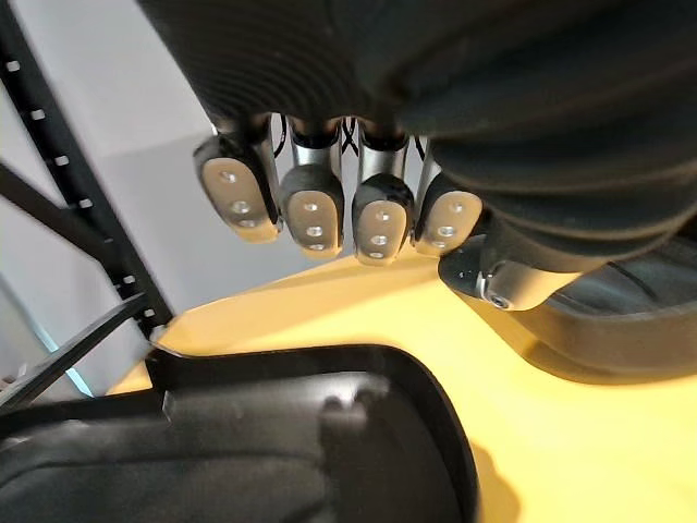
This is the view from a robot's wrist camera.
What's the camera depth reading for the spot at pixel column 330, row 201, in m? No need to be exact. Just the number. -> 0.10
Find the distance between the spot at pixel column 242, row 185 and the spot at pixel column 428, row 170. Answer in m. No need to be exact. Just the number. -> 0.05
From the camera's point of view, is the spot at pixel column 428, row 170 or the spot at pixel column 497, row 484 farther away? -> spot at pixel column 497, row 484
